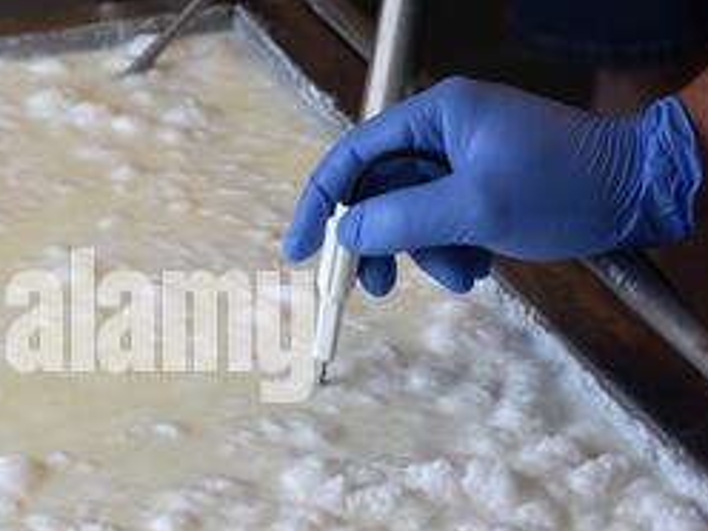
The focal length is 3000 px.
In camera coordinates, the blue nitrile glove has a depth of 1.32 metres.
